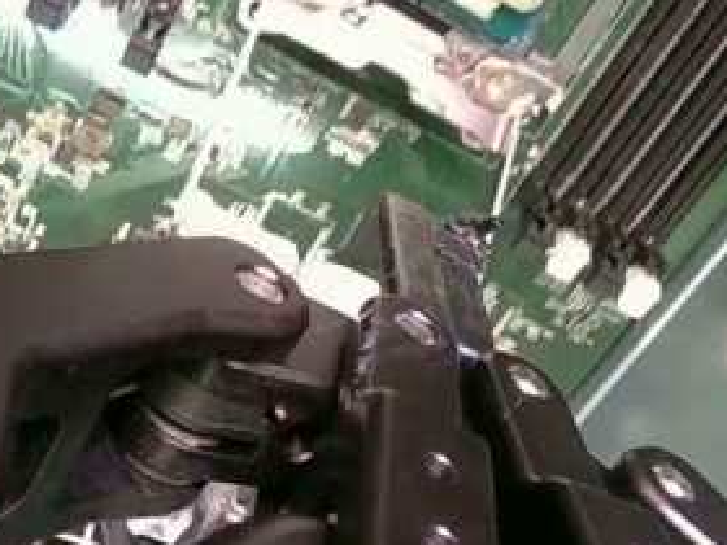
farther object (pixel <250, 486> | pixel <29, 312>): pixel <250, 486>
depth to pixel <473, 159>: 24 centimeters
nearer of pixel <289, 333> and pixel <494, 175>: pixel <289, 333>
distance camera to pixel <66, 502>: 10 centimeters
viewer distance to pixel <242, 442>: 11 centimeters
